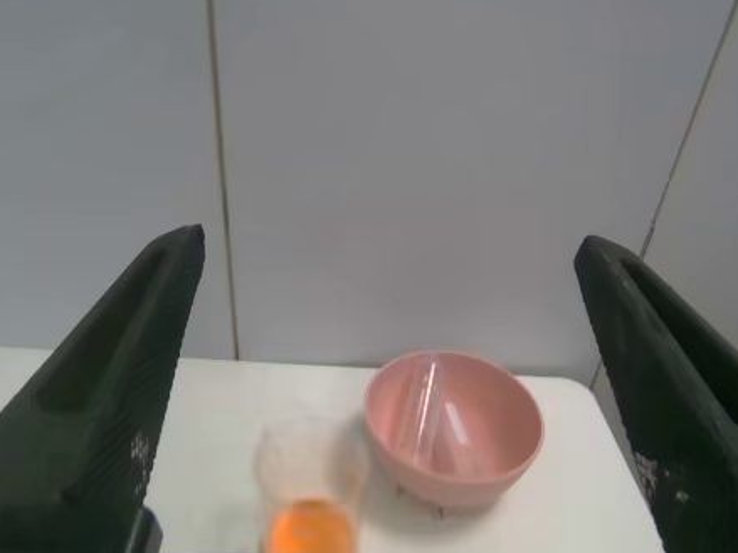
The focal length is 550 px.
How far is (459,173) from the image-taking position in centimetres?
48.7

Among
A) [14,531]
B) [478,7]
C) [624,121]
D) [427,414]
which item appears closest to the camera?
[14,531]

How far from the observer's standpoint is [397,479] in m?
0.443

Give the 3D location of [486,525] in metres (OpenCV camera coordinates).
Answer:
(0.098, 0.207, 0.459)

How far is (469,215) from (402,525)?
27.5 cm

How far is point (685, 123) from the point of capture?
465 millimetres

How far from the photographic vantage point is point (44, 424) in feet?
0.241

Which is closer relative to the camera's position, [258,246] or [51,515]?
[51,515]

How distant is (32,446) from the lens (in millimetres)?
71

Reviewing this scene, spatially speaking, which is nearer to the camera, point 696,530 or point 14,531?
point 14,531

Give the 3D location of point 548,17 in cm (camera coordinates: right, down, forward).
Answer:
(13.7, -19.7, 42.0)

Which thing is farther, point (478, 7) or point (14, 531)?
point (478, 7)

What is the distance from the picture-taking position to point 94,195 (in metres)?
0.494

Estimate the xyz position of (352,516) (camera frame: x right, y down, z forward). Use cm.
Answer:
(-1.4, 19.9, 45.0)

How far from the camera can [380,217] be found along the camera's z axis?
1.667 ft

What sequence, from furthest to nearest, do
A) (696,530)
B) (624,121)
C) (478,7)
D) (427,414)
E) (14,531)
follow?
(427,414) > (624,121) > (478,7) > (696,530) > (14,531)

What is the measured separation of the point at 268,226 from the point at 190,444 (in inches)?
8.54

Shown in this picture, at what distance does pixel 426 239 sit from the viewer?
1.710 feet

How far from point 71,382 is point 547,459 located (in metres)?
0.513

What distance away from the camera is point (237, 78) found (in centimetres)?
43.9

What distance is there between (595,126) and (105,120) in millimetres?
417

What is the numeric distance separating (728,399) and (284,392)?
1.673ft

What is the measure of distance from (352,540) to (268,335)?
230 mm
